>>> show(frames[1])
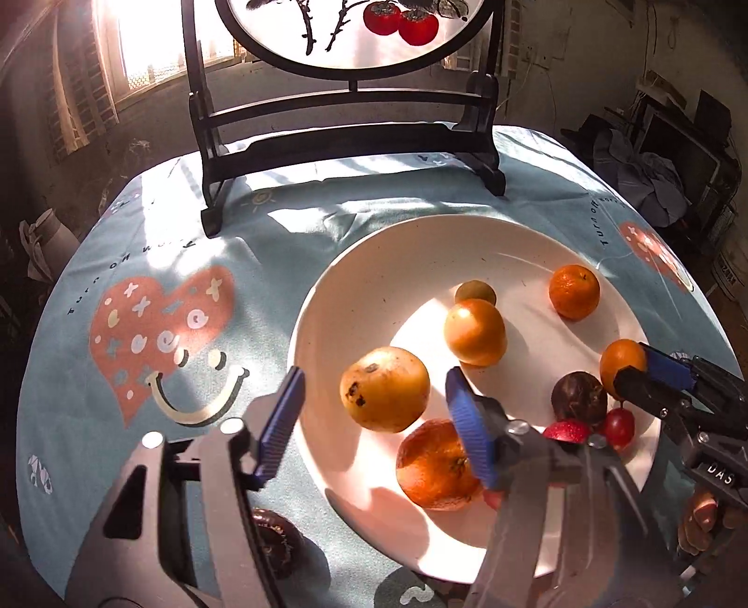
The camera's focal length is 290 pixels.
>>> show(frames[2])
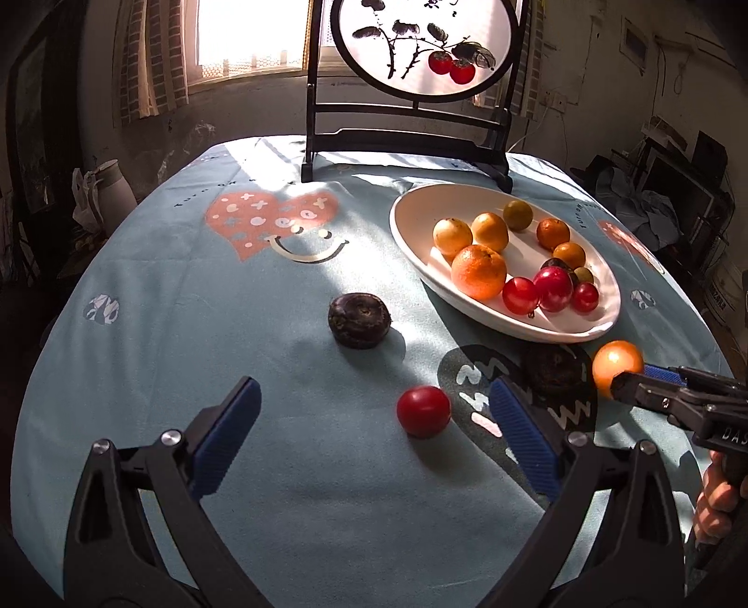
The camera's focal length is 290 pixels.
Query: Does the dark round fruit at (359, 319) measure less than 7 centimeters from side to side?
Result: yes
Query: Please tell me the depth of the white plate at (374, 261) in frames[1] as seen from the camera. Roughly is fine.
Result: 20 centimeters from the camera.
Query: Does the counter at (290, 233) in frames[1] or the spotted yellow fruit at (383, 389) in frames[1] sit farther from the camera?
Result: Probably the counter.
